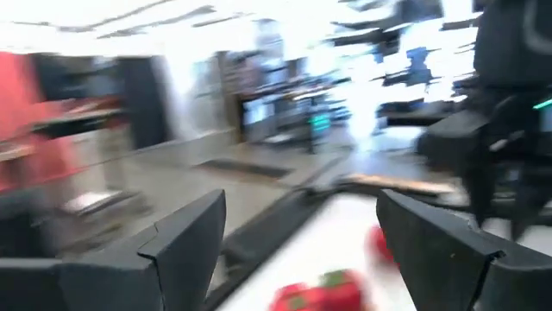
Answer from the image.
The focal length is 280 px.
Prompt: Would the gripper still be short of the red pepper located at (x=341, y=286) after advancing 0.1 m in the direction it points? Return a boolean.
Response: True

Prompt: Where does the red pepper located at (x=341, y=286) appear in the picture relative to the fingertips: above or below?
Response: Below.

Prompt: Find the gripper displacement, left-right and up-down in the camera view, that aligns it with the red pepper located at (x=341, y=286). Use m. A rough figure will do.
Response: Right by 0.08 m, then down by 0.24 m.

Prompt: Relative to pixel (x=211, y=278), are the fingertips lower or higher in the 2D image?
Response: Higher.

